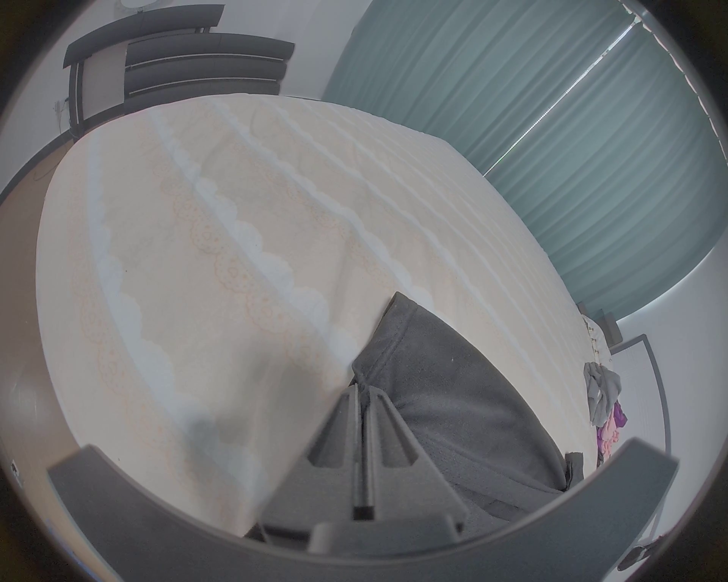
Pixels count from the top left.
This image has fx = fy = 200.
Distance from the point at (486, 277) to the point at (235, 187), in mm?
289 mm

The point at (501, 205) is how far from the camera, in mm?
680 mm

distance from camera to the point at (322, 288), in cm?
11.6 cm

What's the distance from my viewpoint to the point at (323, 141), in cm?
21.8 cm

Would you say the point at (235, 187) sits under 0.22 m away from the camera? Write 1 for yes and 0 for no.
1

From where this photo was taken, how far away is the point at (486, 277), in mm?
237 mm

